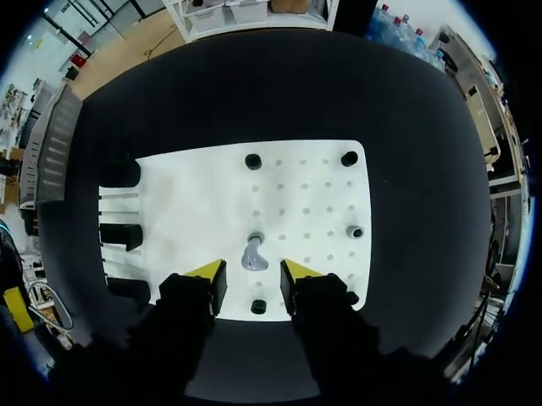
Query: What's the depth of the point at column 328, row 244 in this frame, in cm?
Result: 13.5cm
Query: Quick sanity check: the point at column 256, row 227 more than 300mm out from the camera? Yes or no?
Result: no
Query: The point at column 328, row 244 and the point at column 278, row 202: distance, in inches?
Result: 2.1in
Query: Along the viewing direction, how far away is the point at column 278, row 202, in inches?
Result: 5.5in
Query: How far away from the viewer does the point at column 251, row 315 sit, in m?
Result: 0.135m
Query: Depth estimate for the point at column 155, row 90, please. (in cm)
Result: 17.0cm
